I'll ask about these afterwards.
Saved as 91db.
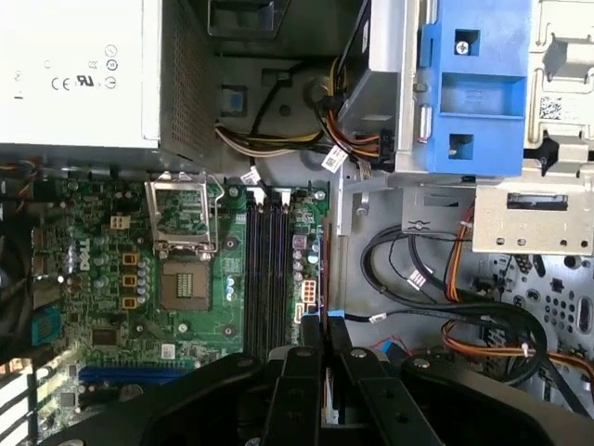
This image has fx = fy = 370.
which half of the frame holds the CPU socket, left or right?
left

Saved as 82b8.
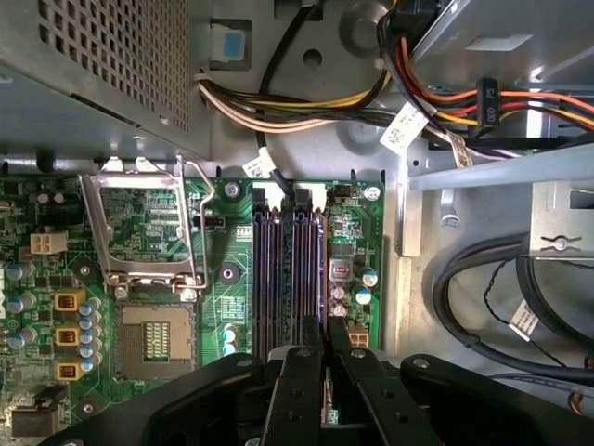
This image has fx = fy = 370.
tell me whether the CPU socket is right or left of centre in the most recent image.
left

